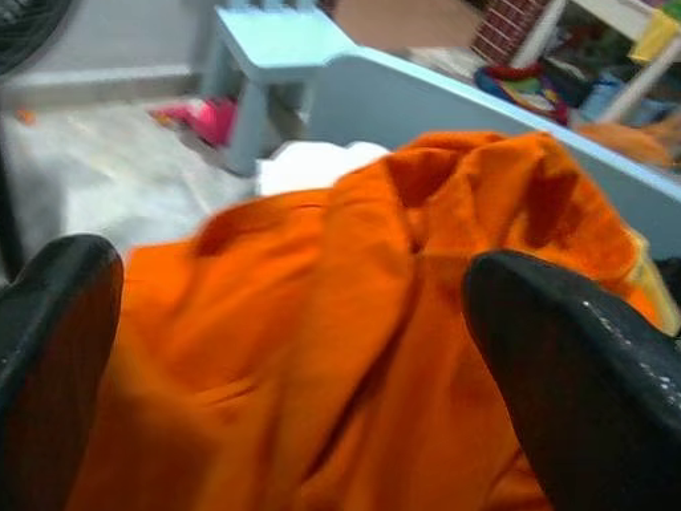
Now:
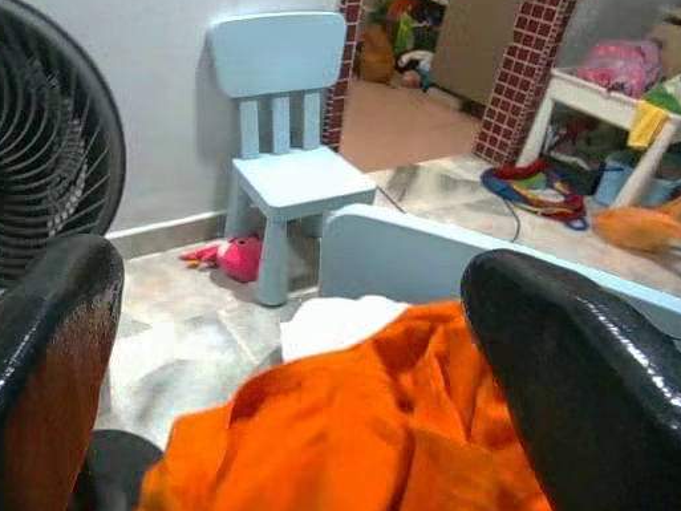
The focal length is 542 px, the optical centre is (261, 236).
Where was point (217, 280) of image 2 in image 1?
[186, 141]
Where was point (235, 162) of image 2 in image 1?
[219, 11]
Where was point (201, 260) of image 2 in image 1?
[171, 118]
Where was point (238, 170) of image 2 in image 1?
[221, 20]
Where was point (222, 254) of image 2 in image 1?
[194, 113]
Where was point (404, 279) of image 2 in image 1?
[398, 138]
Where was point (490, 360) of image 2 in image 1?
on the gripper
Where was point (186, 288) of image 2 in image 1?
[153, 145]
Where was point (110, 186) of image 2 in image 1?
out of view
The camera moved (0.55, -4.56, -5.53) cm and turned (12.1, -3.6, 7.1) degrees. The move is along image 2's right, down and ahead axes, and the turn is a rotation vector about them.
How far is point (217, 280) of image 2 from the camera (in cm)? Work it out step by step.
Same point in image 1: (186, 141)
Lens distortion: small
Without the rotation = (186, 141) rotated by (-12.1, 3.6, -7.1) degrees = (217, 264)
Parallax in y = 264 - 280 = -16 px
Pixels from centre = 264 - 236 = 28 px
Depth = (focal length * move down - pixels from centre * move ahead) / parallax = (542 * (-4.56) - 28 * (-5.53)) / (-16) = (-2471.52 - (-154.84)) / (-16) = -2316.68 / (-16) = 144.8 cm
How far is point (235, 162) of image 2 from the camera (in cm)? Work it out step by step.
Same point in image 1: (219, 11)
Lens distortion: small
Without the rotation = (219, 11) rotated by (-12.1, 3.6, -7.1) degrees = (236, 141)
Parallax in y = 141 - 162 = -21 px
Pixels from centre = 141 - 236 = -95 px
Depth = (focal length * move down - pixels from centre * move ahead) / parallax = (542 * (-4.56) - (-95) * (-5.53)) / (-21) = (-2471.52 - 525.35) / (-21) = -2996.87 / (-21) = 142.7 cm
